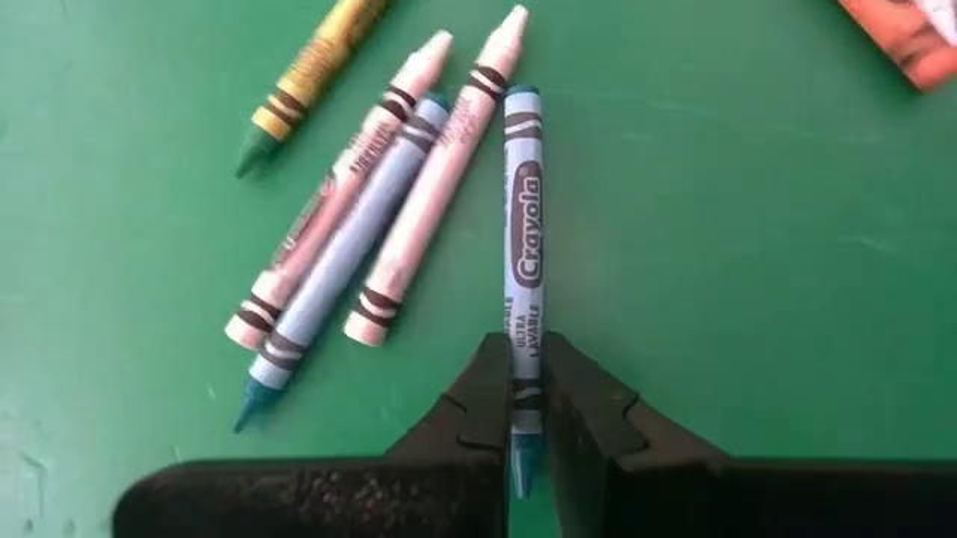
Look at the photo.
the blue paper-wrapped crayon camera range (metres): 0.105
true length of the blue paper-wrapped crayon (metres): 0.090
